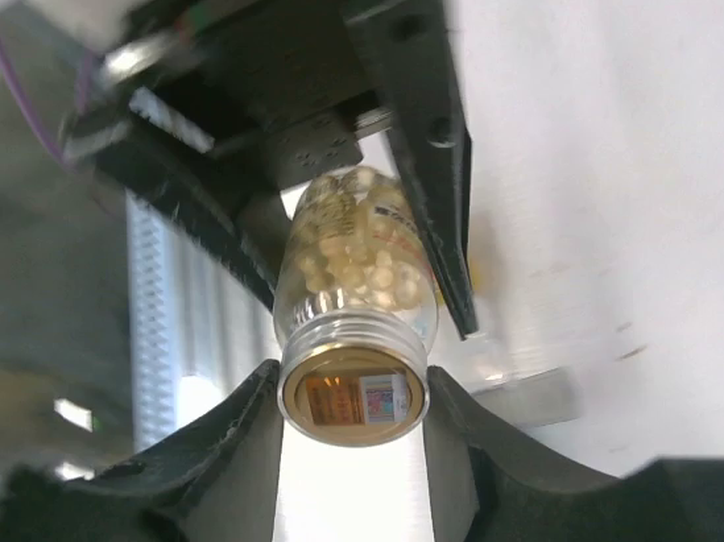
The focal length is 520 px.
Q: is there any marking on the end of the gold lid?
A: yeah, there's an orange and white sticker with a small square code-like print on it.
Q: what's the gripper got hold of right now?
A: a clear jar of small round balls
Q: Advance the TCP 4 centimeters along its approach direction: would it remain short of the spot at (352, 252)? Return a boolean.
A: False
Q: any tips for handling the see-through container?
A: grip it gently around the sides and keep the lid shut
